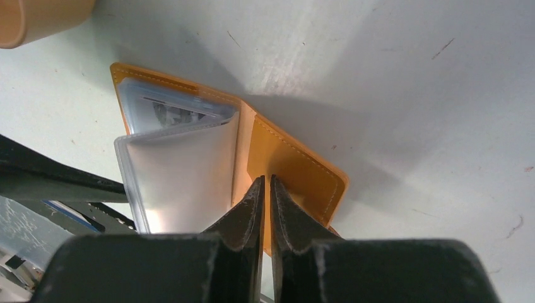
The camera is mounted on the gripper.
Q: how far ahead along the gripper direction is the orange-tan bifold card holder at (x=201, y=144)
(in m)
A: 0.011m
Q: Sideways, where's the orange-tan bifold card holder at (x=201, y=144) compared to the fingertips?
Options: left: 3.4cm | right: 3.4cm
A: left: 3.4cm
